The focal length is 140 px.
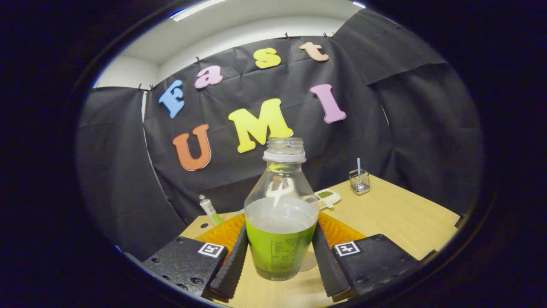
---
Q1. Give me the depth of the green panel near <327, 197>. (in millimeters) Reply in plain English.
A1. Approximately 602 mm.

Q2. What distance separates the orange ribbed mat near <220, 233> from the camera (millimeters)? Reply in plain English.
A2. 90 mm from the camera.

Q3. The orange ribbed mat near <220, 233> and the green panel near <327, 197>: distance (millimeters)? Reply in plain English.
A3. 604 mm

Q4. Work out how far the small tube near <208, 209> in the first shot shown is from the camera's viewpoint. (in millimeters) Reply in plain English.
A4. 557 mm, roughly.

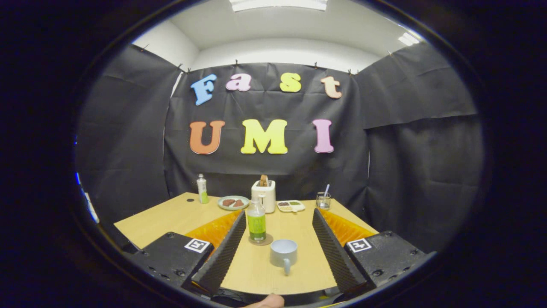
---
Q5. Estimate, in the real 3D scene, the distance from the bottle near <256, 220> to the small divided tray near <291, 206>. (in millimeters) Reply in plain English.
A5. approx 384 mm

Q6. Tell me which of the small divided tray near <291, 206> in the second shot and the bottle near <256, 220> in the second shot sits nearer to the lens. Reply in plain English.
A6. It's the bottle.

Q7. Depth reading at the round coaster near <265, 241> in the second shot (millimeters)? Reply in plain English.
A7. Looks like 415 mm.

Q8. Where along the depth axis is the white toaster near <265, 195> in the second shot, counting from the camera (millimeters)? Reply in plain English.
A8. 680 mm from the camera.

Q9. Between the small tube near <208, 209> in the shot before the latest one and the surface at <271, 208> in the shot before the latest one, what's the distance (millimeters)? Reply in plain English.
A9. 618 mm or so.

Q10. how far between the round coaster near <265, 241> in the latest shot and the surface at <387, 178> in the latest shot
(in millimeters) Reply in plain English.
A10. Looks like 934 mm.

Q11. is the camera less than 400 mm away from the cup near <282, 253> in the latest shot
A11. Yep.

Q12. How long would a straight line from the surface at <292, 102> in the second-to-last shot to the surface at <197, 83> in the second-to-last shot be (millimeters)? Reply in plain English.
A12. Somewhere around 736 mm.

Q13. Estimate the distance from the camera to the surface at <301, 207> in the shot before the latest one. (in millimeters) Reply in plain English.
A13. Roughly 94 mm.

